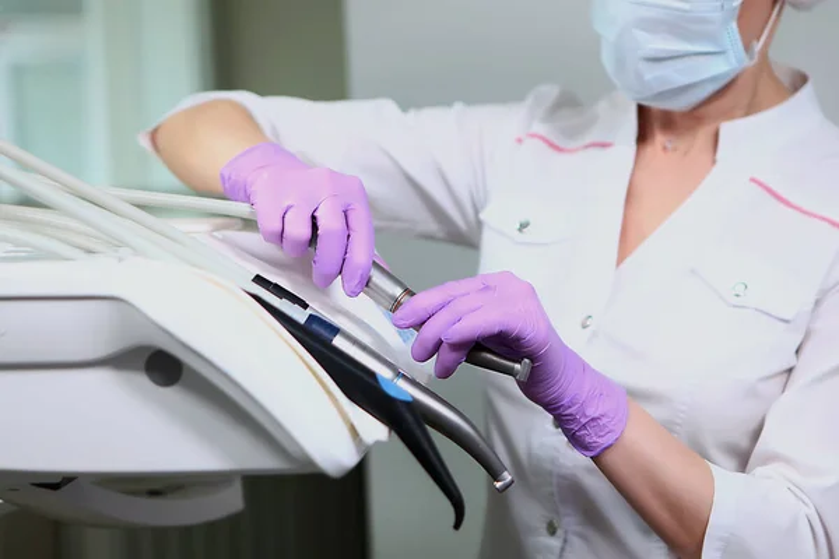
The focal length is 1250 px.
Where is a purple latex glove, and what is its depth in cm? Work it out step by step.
Location: (516, 337)
Edges: (421, 292), (625, 424)
Apparent size = √((625 - 421)² + (424 - 292)²) = 243 px
Physical size ≈ 14.2 cm
Distance from the camera = focal length · physical size / apparent size = 1250 · 14.2 / 243 = 73.0 cm
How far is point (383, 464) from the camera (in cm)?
120.8
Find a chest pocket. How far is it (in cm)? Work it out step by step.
Location: (740, 312)
Edges: (662, 331), (815, 292)
Apparent size = √((815 - 662)² + (331 - 292)²) = 158 px
Physical size ≈ 10.8 cm
Distance from the camera = focal length · physical size / apparent size = 1250 · 10.8 / 158 = 85.4 cm
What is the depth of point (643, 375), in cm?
85.2
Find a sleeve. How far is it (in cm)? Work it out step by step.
Location: (392, 153)
Edges: (185, 99), (484, 178)
Apparent size = √((484 - 185)² + (178 - 99)²) = 309 px
Physical size ≈ 25.1 cm
Distance from the camera = focal length · physical size / apparent size = 1250 · 25.1 / 309 = 101.5 cm
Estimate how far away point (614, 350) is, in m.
0.87
